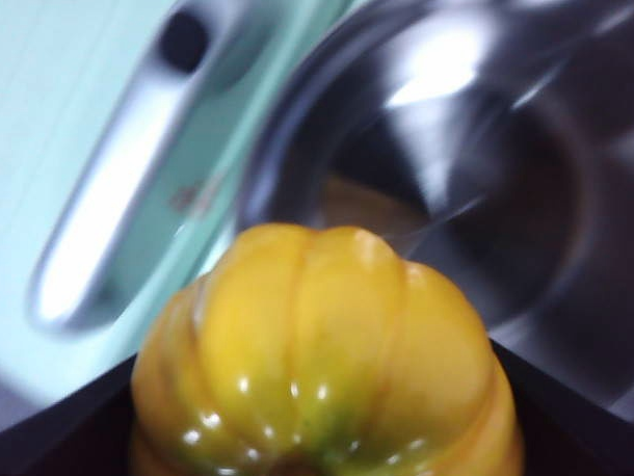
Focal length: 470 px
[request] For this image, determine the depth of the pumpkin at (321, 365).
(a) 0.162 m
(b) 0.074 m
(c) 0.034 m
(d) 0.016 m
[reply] b
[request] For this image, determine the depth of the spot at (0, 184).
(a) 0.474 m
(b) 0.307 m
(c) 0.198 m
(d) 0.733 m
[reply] c
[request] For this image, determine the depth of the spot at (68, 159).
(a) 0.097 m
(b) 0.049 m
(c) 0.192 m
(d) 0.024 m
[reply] c
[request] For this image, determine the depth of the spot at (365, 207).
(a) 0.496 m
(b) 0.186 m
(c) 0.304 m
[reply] b
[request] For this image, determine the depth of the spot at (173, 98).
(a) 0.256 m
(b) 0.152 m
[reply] b
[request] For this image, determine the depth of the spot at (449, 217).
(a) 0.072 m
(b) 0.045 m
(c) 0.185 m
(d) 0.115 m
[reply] c
